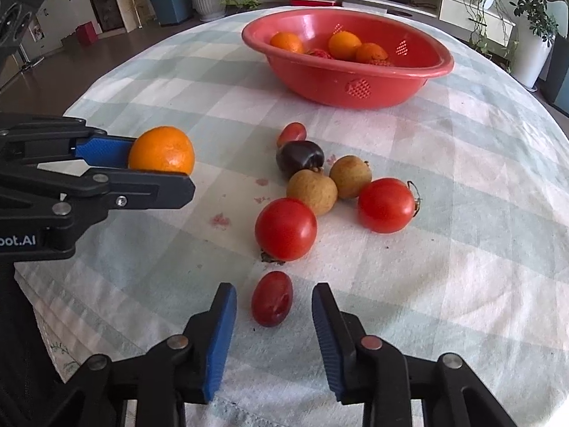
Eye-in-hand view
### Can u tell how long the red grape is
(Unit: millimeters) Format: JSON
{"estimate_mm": 28}

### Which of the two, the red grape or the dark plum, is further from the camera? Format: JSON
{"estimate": "dark plum"}

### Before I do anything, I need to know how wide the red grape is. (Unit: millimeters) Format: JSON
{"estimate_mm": 19}

